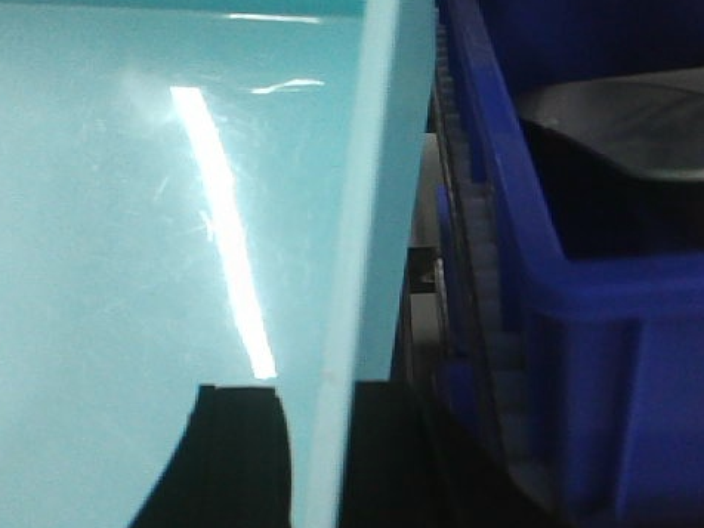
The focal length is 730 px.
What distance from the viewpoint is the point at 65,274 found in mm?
207

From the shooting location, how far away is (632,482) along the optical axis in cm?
37.3

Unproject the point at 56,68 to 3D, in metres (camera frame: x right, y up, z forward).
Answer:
(-0.091, 0.060, 0.219)

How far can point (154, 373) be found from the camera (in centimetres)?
20.2

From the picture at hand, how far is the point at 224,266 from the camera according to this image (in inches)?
8.18

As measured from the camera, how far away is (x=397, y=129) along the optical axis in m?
0.154

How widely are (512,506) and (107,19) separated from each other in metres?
0.196

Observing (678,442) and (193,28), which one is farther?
(678,442)

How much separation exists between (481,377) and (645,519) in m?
0.123

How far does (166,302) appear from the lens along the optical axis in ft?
0.675

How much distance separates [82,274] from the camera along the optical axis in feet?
0.678

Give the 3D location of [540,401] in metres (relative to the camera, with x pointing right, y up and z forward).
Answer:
(0.092, -0.067, 0.368)

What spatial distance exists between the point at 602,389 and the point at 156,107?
0.226 meters

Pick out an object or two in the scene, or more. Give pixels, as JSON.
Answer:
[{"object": "dark blue bin", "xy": [618, 246]}]

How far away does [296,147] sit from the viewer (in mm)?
213

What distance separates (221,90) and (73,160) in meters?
0.049

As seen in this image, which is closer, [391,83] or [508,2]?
[391,83]

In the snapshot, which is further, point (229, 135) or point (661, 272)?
point (661, 272)
